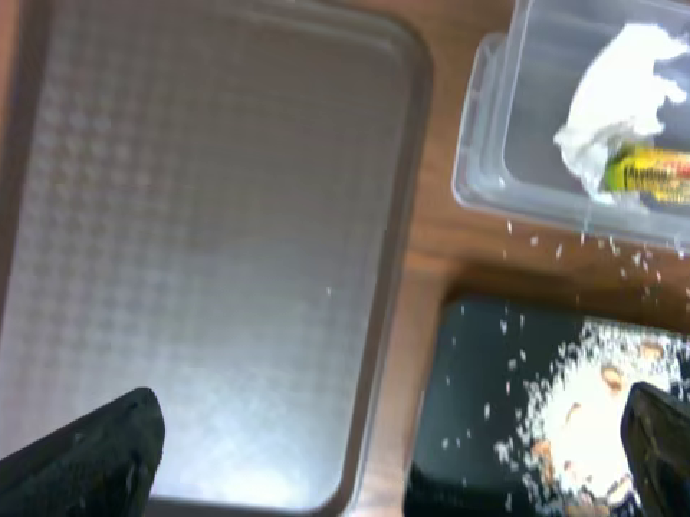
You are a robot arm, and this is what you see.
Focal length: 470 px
Q: Could you work out the distance between the spot at [17, 88] and the spot at [286, 392], in inches? A rough figure will do. Just the number.
A: 12
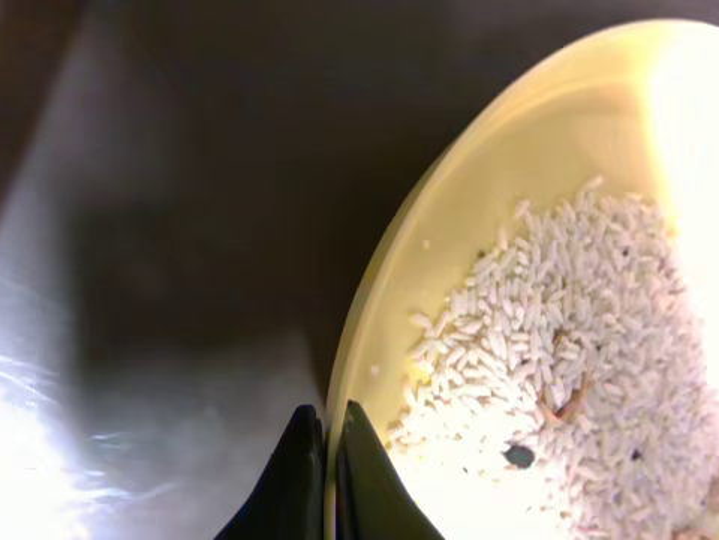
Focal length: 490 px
Q: Could you work out the distance between the spot at [99, 495] and the spot at [144, 54], in inches? A rough figure will do. Just the number.
A: 4
